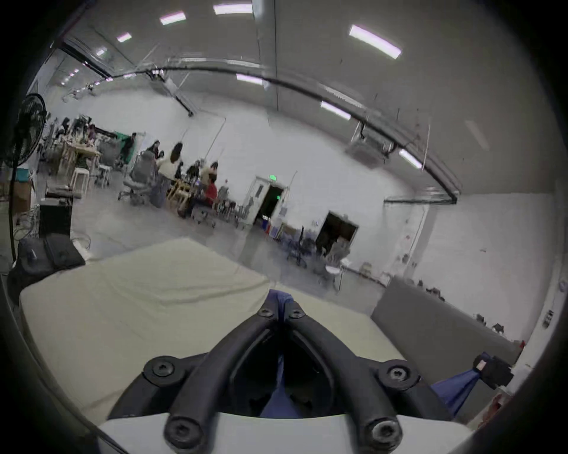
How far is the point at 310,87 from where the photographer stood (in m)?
4.262

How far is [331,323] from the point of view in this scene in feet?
3.558

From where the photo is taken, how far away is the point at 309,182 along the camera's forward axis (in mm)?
7053

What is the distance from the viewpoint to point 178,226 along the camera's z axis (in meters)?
2.961

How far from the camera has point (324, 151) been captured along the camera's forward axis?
6930 mm

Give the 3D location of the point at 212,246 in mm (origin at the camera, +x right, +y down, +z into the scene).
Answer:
(-1314, 350, 2901)

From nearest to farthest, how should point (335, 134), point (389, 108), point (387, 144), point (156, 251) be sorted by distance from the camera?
point (156, 251)
point (389, 108)
point (387, 144)
point (335, 134)

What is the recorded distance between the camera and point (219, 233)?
13.050 feet

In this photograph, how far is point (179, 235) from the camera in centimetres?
258.3

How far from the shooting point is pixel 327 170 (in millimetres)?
7011

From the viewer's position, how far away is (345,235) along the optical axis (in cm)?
726.8

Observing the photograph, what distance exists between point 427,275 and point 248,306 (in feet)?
25.582

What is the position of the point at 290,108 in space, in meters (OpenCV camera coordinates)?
(0.256, -5.176, 6.135)

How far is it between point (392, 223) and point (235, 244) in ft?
24.119

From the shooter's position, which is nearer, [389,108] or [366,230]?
[389,108]

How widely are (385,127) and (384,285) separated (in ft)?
22.748

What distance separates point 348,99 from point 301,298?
13.669 ft

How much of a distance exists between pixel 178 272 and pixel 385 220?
27.612ft

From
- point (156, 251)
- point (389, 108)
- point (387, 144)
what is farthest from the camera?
point (387, 144)

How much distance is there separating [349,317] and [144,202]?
4.598m

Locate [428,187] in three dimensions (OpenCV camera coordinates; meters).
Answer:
(6.809, -1.919, 5.857)

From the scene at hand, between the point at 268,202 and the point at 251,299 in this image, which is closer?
the point at 251,299

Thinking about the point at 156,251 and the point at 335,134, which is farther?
the point at 335,134
